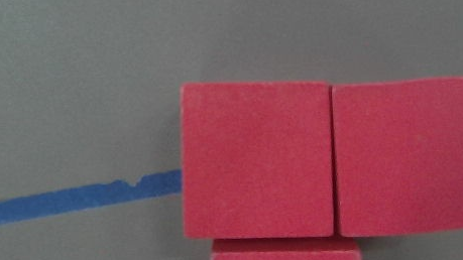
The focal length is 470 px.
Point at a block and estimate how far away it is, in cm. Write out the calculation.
Position in the image: (256, 138)
Edges: (256, 83), (258, 237)
Span in the image = sqrt((258 - 256)^2 + (237 - 83)^2) = 154 px
True span: about 5.0 cm
Depth = focal length * true span / span in the image = 470 * 5.0 / 154 = 15.3 cm
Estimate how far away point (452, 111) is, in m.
0.153
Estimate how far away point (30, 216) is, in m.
0.199
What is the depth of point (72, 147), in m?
0.200
